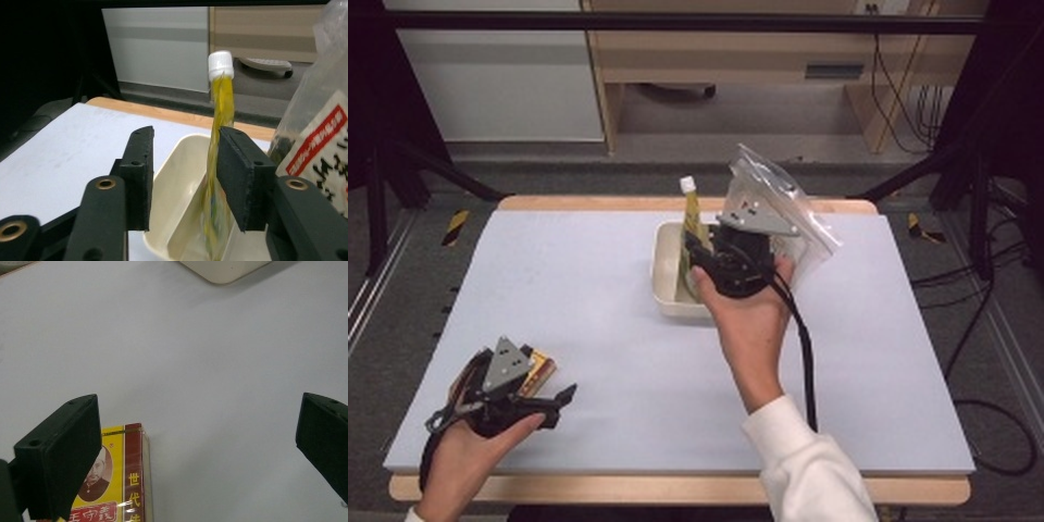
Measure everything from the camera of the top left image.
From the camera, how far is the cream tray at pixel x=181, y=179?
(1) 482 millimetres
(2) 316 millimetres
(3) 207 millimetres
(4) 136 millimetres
2
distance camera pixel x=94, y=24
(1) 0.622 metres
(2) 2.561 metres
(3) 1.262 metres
3
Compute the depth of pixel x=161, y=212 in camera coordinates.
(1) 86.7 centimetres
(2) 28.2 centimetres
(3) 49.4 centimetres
2
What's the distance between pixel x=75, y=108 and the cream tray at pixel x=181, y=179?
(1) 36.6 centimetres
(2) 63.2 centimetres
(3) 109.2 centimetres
1
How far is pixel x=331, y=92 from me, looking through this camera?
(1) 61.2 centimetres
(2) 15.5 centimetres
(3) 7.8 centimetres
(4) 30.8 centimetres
2
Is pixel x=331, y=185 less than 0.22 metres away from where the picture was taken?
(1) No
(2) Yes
2
